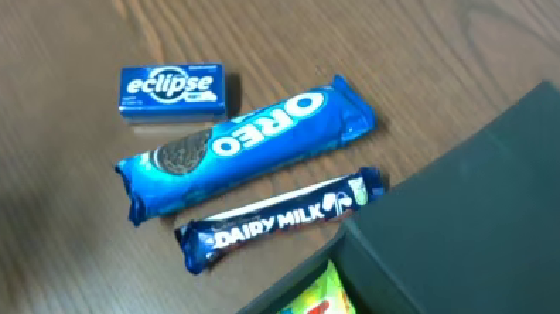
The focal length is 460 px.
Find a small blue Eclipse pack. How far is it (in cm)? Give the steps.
Position in the image: (171, 94)
Edges: (120, 95), (223, 91)
Apparent size = √((223 - 120)² + (95 - 91)²) = 103 px
True size ≈ 7.5 cm
Depth = focal length × true size / apparent size = 460 × 7.5 / 103 = 33.5 cm
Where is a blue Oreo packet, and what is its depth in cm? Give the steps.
Position in the image: (177, 174)
Edges: (128, 194), (364, 100)
Apparent size = √((364 - 128)² + (194 - 100)²) = 254 px
True size ≈ 17.6 cm
Depth = focal length × true size / apparent size = 460 × 17.6 / 254 = 31.9 cm
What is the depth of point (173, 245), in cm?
32.4
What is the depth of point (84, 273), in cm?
31.5
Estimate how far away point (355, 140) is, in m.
0.355
